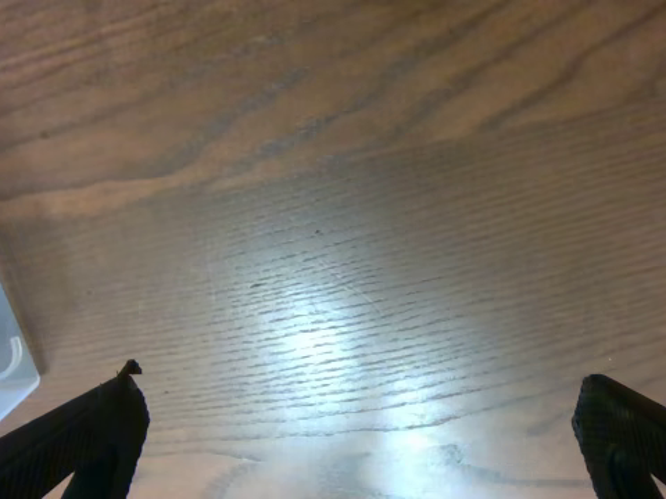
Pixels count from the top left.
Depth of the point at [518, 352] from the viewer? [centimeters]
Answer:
24 cm
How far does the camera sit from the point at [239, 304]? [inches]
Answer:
10 in
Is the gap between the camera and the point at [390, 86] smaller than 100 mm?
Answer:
no
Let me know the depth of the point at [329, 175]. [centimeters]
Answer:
23 cm
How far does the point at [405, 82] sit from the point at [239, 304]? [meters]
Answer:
0.15 m
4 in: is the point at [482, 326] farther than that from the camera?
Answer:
yes
